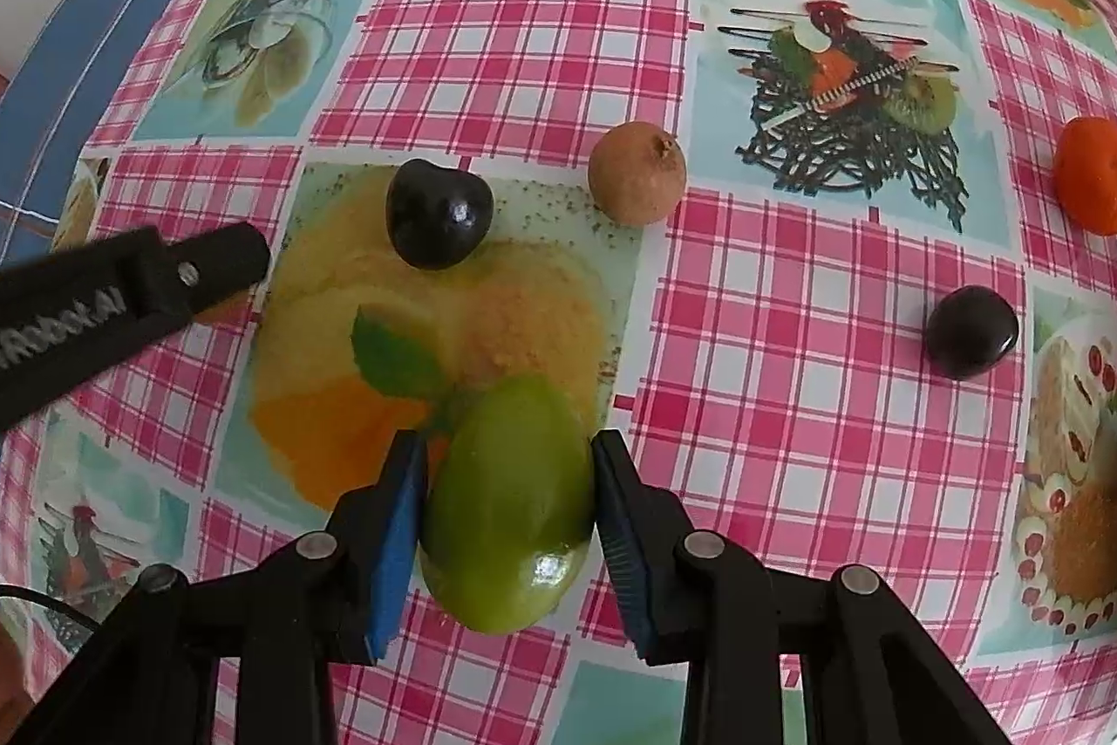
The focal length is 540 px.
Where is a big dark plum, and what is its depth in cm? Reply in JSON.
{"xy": [436, 213], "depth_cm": 13.2}
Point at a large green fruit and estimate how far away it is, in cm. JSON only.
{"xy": [509, 520], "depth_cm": 9.0}
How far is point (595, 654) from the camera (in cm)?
11.4
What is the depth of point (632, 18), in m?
0.157
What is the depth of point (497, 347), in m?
0.141
